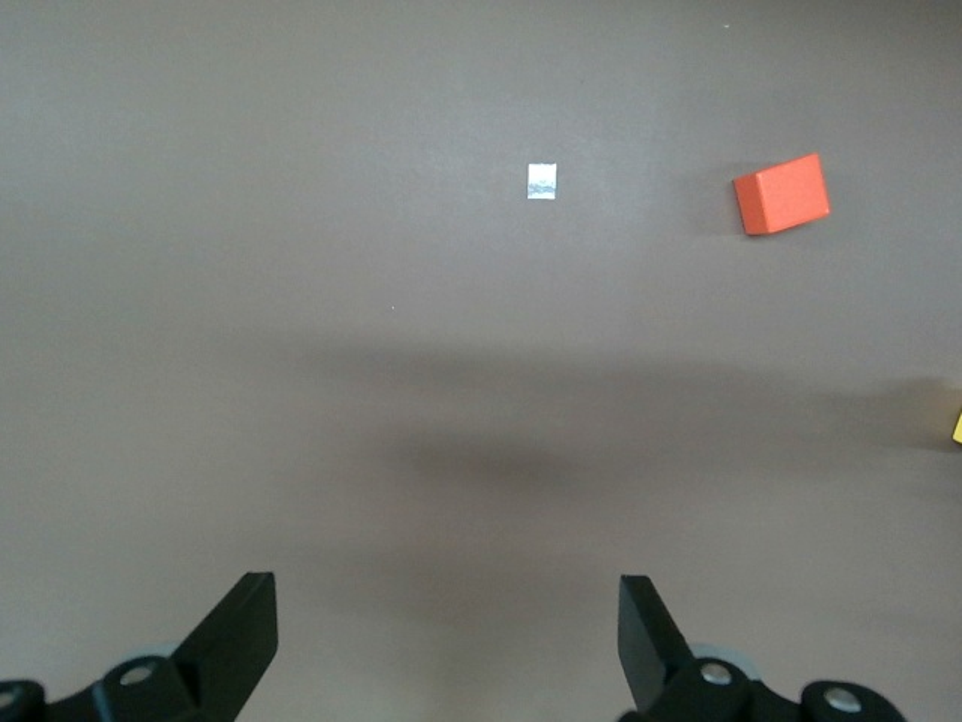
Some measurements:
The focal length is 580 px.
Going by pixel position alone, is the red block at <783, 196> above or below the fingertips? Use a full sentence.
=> The red block at <783, 196> appears above the fingertips in the photo.
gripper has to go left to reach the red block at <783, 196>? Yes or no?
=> No
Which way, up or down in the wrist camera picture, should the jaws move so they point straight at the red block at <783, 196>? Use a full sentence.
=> In this camera frame, the fingers aim at the red block at <783, 196> once they move up.
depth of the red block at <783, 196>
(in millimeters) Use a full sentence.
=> The camera depth at the red block at <783, 196> is 450 mm.
